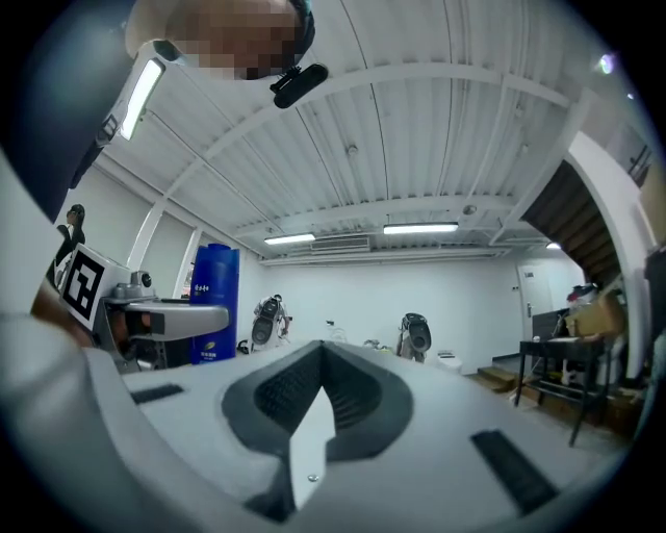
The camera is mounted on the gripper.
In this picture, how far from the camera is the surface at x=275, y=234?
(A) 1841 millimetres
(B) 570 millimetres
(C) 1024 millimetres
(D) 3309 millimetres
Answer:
D
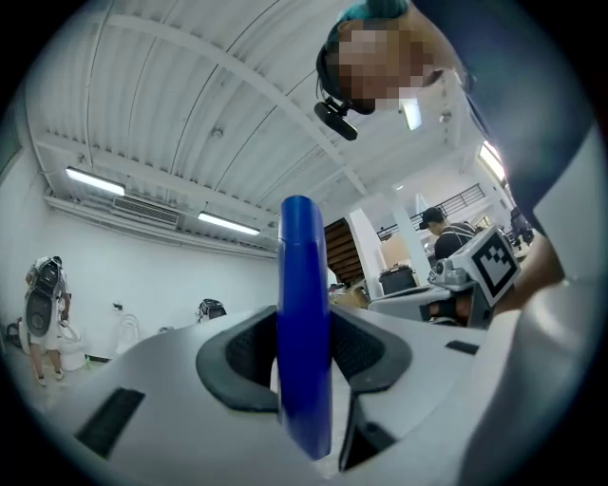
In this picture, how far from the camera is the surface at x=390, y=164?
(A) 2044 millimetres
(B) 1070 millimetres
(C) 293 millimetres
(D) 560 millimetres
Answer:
A
